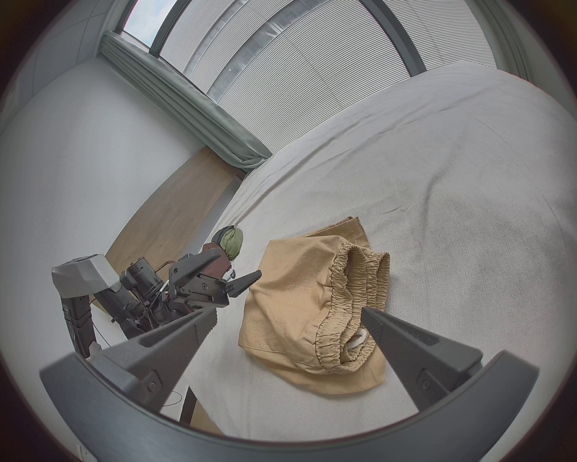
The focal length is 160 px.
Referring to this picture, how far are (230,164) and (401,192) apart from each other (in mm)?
1438

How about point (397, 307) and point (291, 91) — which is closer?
point (397, 307)

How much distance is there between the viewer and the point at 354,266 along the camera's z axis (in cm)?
18.1

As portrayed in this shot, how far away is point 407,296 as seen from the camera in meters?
0.146

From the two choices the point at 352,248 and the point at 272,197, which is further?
the point at 272,197

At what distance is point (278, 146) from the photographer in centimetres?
125.7

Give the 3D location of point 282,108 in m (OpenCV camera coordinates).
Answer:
(-0.044, -0.930, 0.994)

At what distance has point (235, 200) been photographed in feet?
3.486

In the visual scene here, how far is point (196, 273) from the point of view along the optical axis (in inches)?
6.55

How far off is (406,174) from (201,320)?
0.353m

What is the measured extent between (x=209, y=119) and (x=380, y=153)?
4.335 feet

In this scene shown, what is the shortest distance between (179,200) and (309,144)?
926 mm

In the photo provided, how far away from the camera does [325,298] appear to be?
0.636 ft

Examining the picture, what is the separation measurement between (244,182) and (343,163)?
990 mm

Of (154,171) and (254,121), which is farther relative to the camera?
(254,121)

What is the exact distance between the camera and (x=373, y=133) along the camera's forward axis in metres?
0.396

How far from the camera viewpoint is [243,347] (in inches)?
8.48

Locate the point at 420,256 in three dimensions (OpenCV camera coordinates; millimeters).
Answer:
(169, 32, 159)

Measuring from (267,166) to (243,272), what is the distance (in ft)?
2.918

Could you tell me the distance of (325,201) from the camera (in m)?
0.362

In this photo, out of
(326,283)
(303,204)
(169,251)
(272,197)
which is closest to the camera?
(326,283)

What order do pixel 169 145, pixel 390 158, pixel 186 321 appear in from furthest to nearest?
pixel 169 145 → pixel 390 158 → pixel 186 321

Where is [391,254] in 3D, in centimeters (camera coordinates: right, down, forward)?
(14.4, 3.1, 19.1)
